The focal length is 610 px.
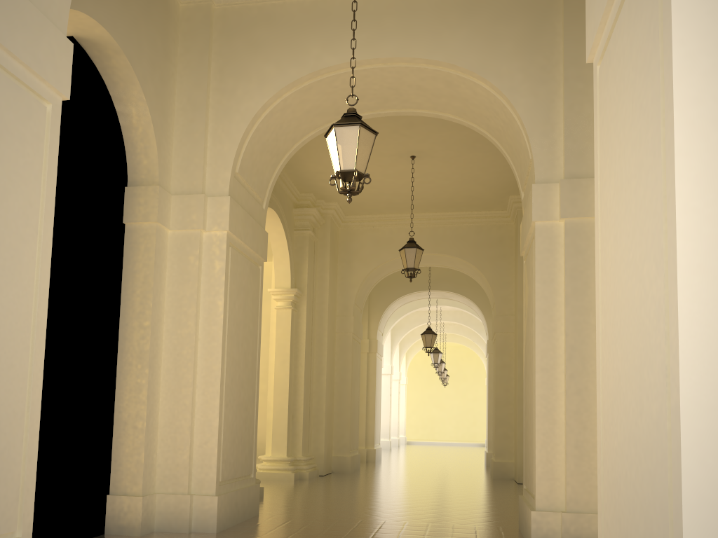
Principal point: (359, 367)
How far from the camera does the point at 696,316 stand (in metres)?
2.22

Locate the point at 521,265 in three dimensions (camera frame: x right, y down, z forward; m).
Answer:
(3.75, -2.34, 14.20)

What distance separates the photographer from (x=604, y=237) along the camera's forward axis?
3413 mm

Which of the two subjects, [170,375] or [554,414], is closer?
[554,414]

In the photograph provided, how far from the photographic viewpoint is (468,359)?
1638 inches

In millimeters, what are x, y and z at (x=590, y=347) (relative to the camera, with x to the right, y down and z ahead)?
(2450, -209, 6491)

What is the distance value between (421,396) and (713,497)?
131 feet

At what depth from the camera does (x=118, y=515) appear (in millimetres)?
6838

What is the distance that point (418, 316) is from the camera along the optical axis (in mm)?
29201

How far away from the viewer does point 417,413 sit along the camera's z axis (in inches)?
1647

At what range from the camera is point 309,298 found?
569 inches

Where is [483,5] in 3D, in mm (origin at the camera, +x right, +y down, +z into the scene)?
(1446, -4205, 7134)

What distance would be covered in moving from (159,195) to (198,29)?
2279 millimetres

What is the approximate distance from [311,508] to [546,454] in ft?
12.9

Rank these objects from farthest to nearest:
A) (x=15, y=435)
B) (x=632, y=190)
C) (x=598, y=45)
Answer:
(x=15, y=435), (x=598, y=45), (x=632, y=190)

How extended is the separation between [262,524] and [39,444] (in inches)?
114

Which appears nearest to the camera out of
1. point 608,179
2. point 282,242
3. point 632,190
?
point 632,190

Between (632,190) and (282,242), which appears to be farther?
(282,242)

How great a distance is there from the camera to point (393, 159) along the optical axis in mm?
12371

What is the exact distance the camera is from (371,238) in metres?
15.9

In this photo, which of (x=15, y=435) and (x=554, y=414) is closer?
(x=15, y=435)

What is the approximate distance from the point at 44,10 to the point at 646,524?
4.83m

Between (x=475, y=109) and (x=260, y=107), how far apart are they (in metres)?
2.73
